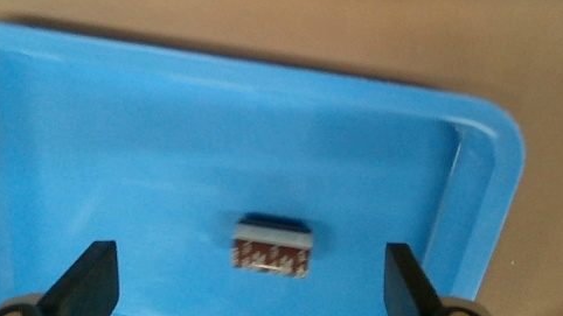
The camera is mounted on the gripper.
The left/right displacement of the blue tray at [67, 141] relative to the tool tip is 12.2 cm left.
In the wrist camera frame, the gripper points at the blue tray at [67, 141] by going up.
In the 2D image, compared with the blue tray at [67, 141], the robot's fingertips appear lower.
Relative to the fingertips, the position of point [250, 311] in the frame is lower.
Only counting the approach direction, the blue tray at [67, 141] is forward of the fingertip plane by 12.0 cm.
